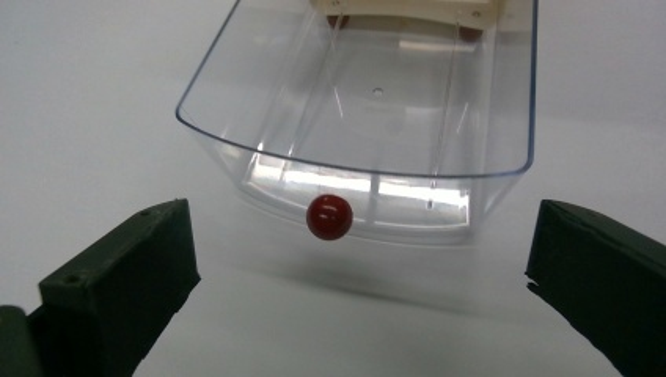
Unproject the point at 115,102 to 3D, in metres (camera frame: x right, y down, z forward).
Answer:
(-0.147, -0.058, 0.229)

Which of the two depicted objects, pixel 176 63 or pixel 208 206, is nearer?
pixel 208 206

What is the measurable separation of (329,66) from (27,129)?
204 millimetres

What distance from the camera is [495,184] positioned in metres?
0.167

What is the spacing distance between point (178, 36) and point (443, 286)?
0.863 feet

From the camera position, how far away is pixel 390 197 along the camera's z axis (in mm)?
169

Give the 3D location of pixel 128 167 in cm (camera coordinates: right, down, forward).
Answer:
(-11.8, -1.2, 19.7)

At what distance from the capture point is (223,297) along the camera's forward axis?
0.150 meters

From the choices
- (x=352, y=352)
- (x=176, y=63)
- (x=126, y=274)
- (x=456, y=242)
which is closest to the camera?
(x=126, y=274)

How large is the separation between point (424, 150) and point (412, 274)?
0.069 meters

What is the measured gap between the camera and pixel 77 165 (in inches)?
7.92

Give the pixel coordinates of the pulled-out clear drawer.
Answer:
[369, 118]

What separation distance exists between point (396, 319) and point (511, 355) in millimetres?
44

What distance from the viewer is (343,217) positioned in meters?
0.125

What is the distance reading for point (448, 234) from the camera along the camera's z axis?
0.156 metres

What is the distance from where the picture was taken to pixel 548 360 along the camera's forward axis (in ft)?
0.412

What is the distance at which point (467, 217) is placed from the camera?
160 millimetres

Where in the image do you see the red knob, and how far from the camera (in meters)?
(329, 217), 0.124 meters

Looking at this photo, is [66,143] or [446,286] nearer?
[446,286]
